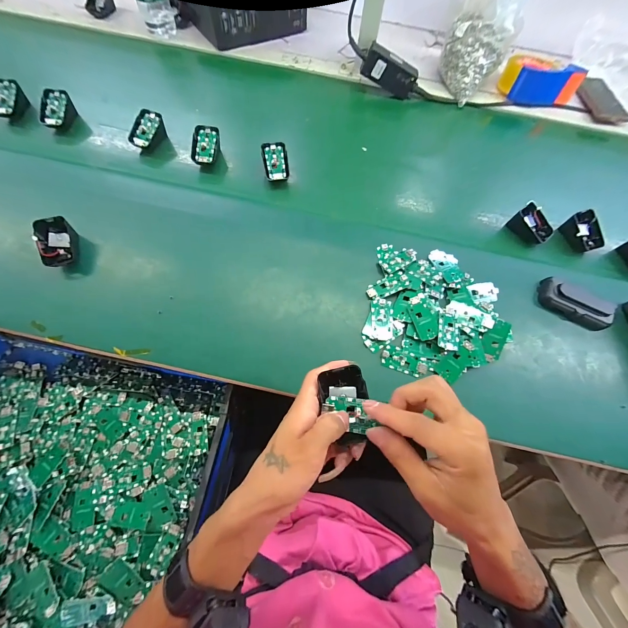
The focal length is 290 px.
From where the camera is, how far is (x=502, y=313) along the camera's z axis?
0.463 metres

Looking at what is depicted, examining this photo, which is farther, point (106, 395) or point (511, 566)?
point (106, 395)

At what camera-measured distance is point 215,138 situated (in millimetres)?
523

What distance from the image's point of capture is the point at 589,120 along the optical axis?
0.654 metres

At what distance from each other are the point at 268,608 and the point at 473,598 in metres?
0.203

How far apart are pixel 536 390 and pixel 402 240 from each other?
0.310 m

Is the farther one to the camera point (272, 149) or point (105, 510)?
point (272, 149)

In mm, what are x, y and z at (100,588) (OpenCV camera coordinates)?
(-288, 370, 389)

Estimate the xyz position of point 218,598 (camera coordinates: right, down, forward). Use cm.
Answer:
(-7.9, 23.6, 23.9)

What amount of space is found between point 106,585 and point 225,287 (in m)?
0.432

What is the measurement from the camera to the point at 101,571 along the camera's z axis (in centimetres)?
39.7

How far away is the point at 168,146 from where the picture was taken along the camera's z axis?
21.75 inches

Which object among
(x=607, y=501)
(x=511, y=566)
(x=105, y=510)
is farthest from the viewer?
(x=607, y=501)

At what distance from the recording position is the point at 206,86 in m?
0.801

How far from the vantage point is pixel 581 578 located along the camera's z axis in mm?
564

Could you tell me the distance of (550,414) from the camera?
419 mm

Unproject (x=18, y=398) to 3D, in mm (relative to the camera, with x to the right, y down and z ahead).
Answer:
(-490, 140, 479)

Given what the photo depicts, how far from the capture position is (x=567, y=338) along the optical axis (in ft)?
1.453

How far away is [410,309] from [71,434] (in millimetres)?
563

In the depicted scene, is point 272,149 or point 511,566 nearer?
point 511,566

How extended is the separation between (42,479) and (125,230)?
1.295 feet

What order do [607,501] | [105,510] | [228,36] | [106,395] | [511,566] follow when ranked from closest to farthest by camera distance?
1. [511,566]
2. [105,510]
3. [106,395]
4. [607,501]
5. [228,36]

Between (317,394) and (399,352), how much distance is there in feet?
0.620
